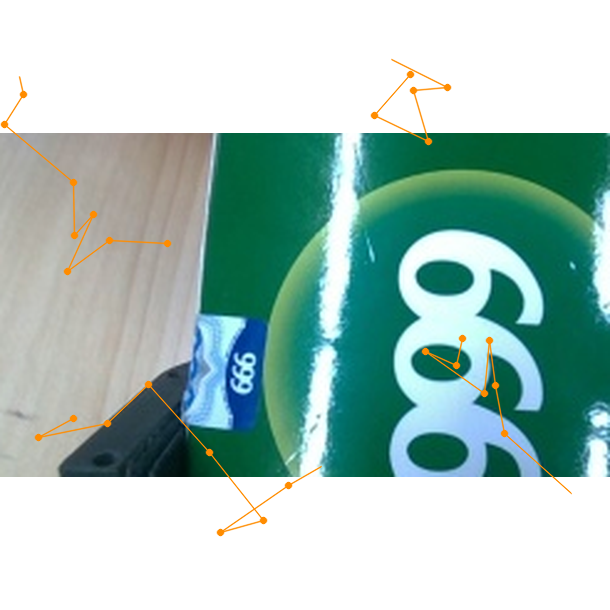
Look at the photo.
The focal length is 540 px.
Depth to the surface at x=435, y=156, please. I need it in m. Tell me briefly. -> 0.078 metres from the camera.
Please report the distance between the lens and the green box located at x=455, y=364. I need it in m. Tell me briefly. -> The camera is 0.072 metres from the green box located at x=455, y=364.
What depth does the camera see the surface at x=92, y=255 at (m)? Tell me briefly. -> Maybe 0.289 metres.
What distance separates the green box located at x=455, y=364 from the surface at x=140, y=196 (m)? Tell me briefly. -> Around 0.249 metres, point to point.
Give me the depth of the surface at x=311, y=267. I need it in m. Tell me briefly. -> About 0.077 metres.
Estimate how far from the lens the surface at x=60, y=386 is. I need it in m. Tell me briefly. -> Depth: 0.278 metres.
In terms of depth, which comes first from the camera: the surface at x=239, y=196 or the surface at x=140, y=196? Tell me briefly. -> That's the surface at x=239, y=196.
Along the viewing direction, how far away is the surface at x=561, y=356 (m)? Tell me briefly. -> It's roughly 0.070 metres from the lens.
